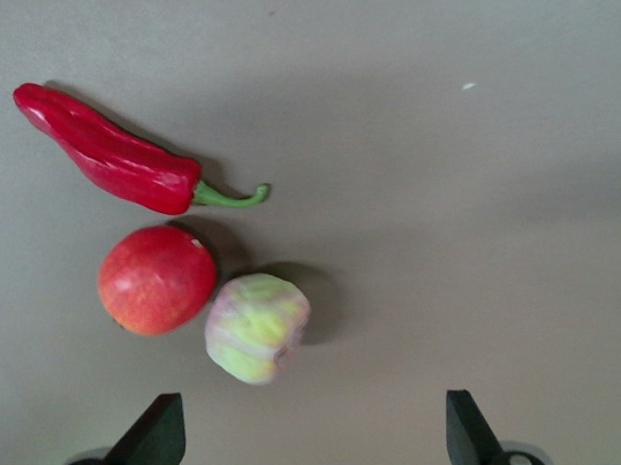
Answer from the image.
Which way should the red fruit at (159, 275) slide to reach the farther side edge of the photo, left or right?
[A] right
[B] left
-> [A] right
Suppose the picture is shown in a mirror. Does the chili at (151, 177) then appear on the left?
[A] yes
[B] no
-> [B] no
